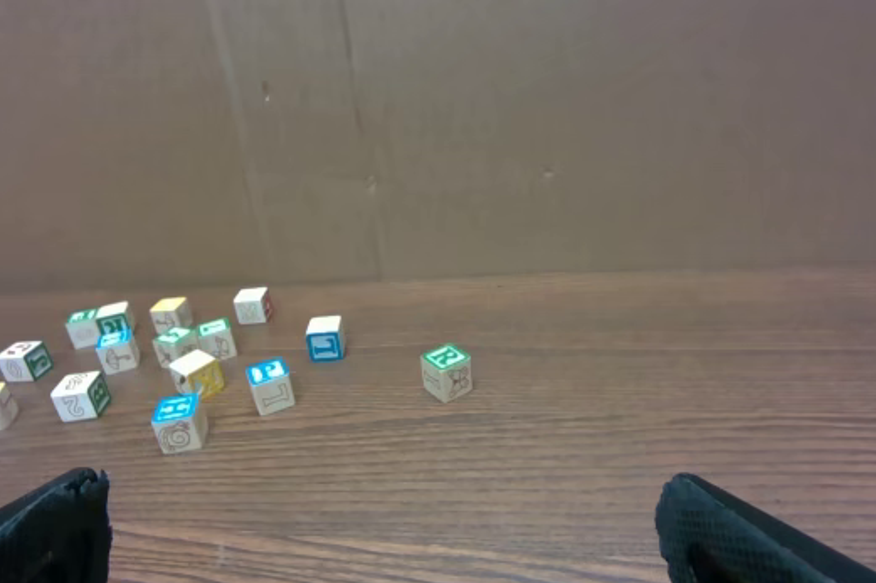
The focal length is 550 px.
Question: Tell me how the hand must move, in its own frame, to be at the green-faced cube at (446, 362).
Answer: right: 34 mm, down: 145 mm, forward: 288 mm

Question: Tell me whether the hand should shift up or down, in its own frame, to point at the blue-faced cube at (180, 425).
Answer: down

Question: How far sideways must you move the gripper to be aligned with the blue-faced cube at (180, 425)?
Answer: left: 159 mm

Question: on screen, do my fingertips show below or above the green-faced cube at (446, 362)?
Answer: below

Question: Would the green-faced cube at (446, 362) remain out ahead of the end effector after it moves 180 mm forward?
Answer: yep

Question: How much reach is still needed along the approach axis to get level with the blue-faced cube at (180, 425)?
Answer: 247 mm

